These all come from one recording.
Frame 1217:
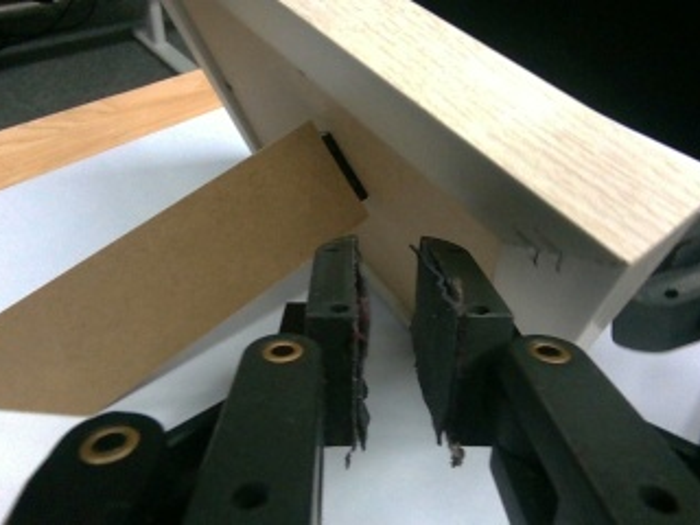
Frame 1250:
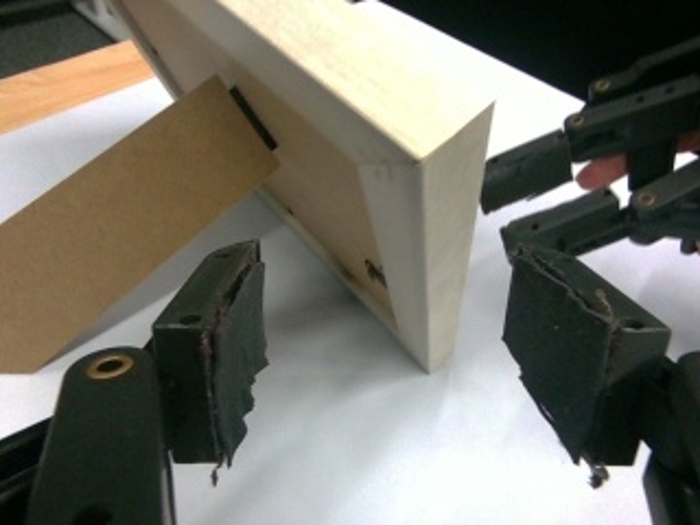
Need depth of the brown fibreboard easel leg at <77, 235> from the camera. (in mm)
Roughly 194 mm.
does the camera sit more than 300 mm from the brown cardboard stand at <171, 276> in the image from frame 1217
Nope.
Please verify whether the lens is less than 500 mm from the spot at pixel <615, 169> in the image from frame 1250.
Yep.
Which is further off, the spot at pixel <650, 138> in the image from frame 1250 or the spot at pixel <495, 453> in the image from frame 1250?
The spot at pixel <495, 453> in the image from frame 1250.
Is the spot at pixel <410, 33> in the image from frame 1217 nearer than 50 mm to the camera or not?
Nope.
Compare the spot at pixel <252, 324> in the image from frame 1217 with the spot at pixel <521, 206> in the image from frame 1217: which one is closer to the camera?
The spot at pixel <521, 206> in the image from frame 1217.
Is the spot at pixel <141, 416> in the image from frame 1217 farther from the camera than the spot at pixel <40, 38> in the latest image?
Nope.
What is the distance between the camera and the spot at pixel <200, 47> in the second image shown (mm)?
Roughly 162 mm.
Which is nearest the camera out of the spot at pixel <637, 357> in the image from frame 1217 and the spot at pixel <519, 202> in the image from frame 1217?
The spot at pixel <519, 202> in the image from frame 1217.
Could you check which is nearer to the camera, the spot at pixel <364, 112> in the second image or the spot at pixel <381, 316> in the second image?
The spot at pixel <364, 112> in the second image.
